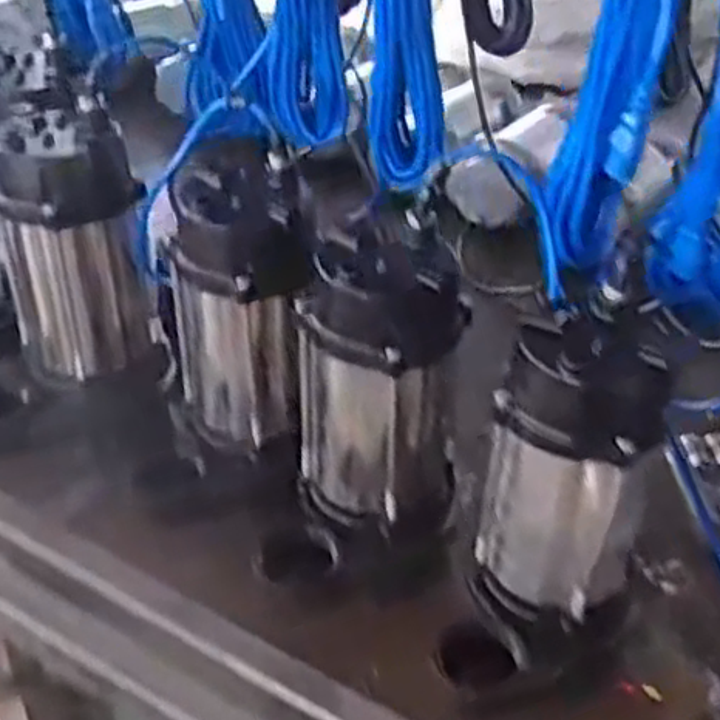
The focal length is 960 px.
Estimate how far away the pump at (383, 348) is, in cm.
80.8
